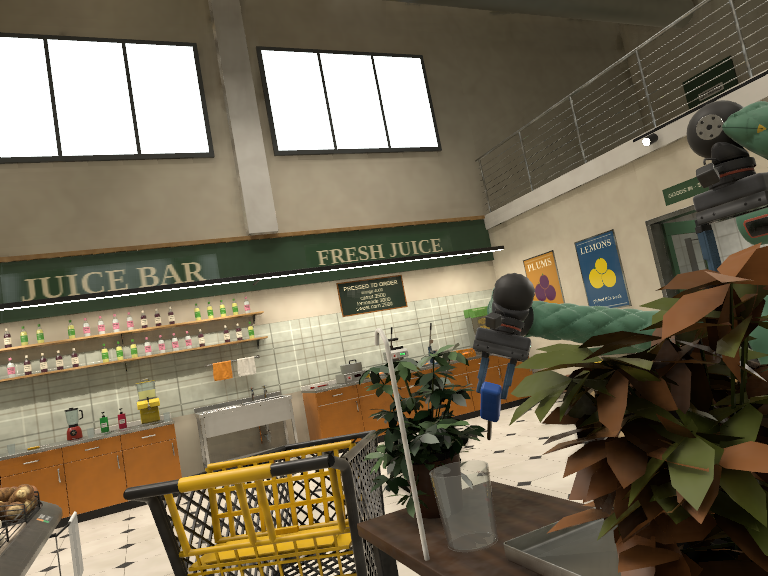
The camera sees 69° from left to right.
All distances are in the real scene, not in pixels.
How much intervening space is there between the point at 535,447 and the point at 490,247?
12.981 ft

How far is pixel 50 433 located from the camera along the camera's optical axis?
6881mm

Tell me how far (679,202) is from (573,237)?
69.02 inches

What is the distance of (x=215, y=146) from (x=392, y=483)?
784.6 cm

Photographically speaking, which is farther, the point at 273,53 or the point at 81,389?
the point at 273,53

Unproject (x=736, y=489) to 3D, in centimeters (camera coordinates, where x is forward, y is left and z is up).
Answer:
(49.2, -31.0, -17.7)

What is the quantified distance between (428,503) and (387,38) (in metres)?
9.864

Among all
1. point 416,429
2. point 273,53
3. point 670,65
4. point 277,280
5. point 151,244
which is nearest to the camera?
point 416,429

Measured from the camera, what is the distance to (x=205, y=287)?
7858 millimetres

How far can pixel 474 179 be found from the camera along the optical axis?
10087 millimetres

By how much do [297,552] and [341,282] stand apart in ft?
23.494

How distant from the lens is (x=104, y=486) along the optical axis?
21.008ft

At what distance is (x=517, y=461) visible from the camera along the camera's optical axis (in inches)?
209.80

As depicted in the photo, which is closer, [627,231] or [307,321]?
[627,231]

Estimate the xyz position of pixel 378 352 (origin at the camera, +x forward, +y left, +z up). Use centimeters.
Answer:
(876.9, 8.6, -101.0)

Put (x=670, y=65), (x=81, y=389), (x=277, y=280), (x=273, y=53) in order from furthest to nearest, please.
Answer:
(x=670, y=65) → (x=273, y=53) → (x=277, y=280) → (x=81, y=389)

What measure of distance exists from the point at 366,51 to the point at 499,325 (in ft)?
31.223

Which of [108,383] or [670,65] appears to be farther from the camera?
[670,65]

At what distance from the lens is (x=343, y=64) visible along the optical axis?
936.4cm

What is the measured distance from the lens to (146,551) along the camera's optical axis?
4659mm

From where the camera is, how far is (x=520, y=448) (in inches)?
230.44

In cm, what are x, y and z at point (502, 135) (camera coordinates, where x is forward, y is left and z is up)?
(1051.7, -222.6, 286.4)

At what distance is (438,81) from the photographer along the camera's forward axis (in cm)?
1014.6
